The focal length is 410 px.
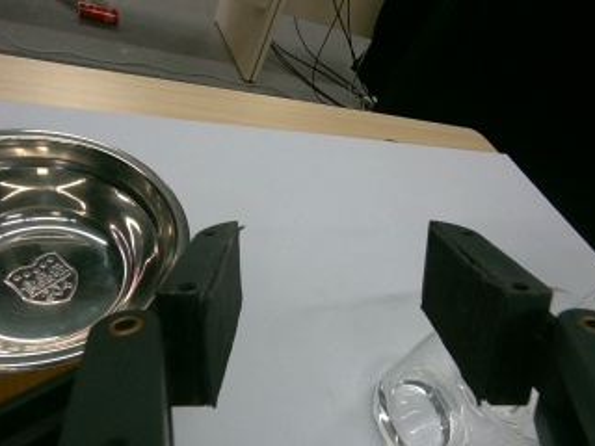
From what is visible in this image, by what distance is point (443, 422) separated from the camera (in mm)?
254

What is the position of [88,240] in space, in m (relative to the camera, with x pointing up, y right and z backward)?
(-0.010, -0.124, -0.238)

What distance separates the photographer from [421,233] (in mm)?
394

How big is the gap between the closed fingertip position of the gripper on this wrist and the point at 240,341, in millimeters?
153

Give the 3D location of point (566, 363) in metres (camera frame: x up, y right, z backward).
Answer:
(-0.022, 0.041, -0.061)

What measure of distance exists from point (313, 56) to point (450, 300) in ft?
7.950

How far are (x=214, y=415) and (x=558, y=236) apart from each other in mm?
490

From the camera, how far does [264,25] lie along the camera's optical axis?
1.674 meters

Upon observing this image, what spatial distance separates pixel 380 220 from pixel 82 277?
0.254 meters

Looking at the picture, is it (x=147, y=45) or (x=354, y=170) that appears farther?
(x=147, y=45)

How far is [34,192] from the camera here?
0.226 m

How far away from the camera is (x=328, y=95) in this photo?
2.082 meters

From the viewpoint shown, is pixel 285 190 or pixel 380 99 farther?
pixel 380 99

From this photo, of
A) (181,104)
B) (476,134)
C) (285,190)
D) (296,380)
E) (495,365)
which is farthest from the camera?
(476,134)

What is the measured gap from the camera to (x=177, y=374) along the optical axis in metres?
0.073

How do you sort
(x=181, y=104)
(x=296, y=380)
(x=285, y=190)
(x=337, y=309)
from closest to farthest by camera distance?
(x=296, y=380)
(x=337, y=309)
(x=285, y=190)
(x=181, y=104)

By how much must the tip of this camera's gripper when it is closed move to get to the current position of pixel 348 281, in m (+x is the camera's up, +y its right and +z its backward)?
(-0.038, 0.029, -0.199)

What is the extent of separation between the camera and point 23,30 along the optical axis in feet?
4.755

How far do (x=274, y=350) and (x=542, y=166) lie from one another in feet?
4.296

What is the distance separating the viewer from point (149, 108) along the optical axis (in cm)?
38.8

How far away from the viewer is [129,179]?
0.236m

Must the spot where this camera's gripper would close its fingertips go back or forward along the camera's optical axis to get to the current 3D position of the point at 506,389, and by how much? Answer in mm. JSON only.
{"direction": "back", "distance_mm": 39}

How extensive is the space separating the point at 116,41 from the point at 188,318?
188.6 cm

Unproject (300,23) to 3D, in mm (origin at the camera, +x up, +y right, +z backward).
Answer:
(1184, 17, -2378)

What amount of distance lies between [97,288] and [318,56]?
92.54 inches

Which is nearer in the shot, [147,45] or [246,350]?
[246,350]

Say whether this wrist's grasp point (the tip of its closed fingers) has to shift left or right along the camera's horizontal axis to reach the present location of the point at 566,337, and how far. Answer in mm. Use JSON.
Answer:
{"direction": "right", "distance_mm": 32}
